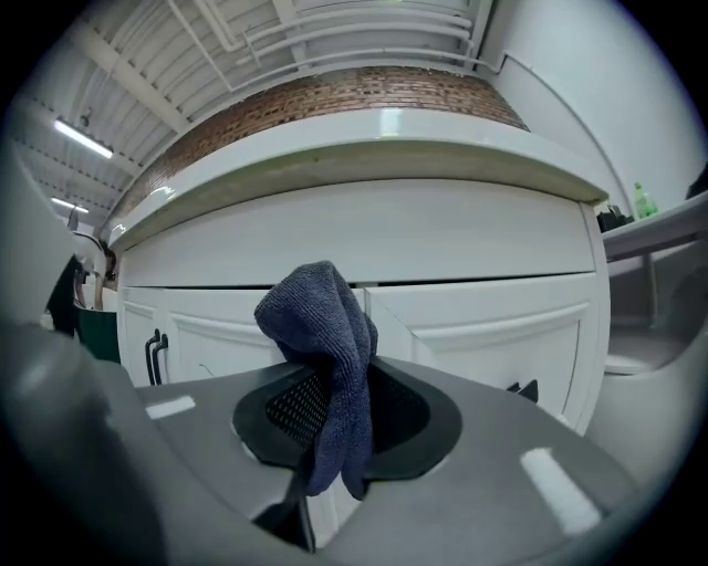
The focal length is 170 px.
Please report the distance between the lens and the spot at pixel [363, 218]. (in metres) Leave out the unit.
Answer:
0.131
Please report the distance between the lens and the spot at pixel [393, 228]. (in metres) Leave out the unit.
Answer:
0.127
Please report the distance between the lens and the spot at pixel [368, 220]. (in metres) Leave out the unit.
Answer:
0.130
